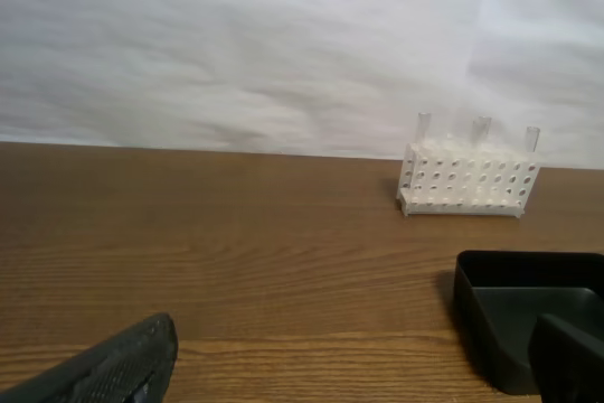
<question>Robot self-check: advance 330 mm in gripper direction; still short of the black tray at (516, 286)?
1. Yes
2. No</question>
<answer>2</answer>
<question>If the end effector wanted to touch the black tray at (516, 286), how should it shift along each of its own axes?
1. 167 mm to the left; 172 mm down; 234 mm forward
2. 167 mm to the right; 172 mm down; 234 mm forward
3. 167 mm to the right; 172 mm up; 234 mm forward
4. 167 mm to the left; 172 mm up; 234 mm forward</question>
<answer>2</answer>
